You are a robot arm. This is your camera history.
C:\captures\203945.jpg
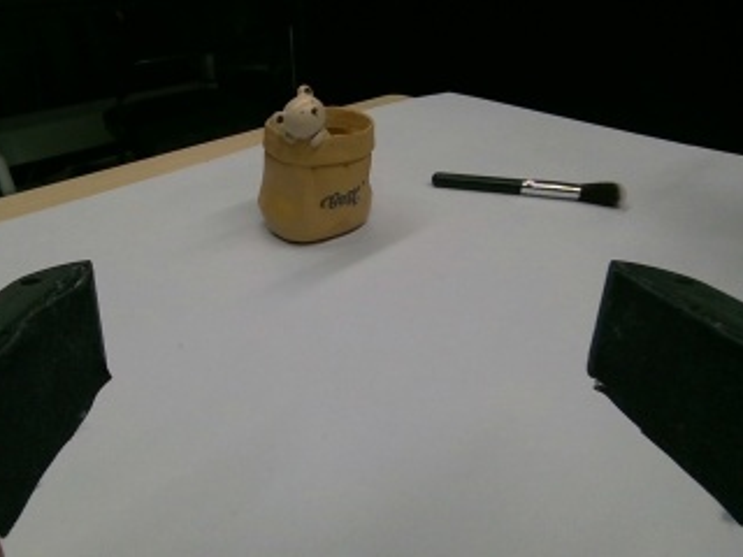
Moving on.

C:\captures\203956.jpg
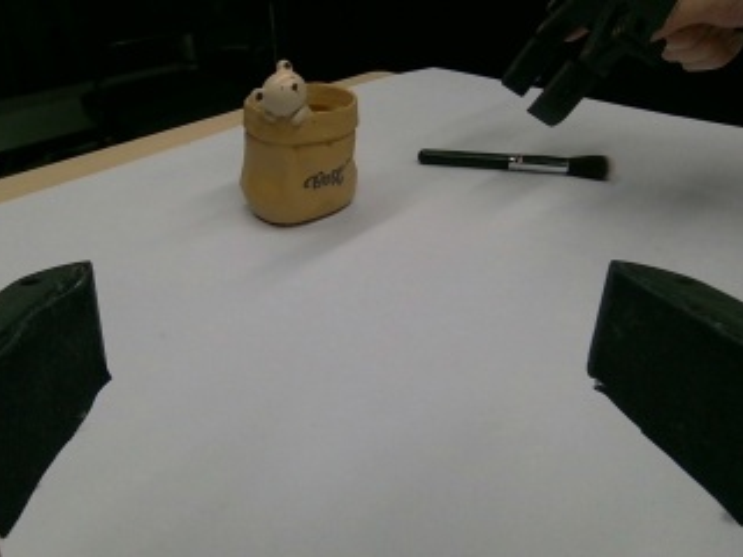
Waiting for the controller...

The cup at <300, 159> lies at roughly 328 mm from the camera.
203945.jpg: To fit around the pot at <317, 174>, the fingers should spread 75 mm.
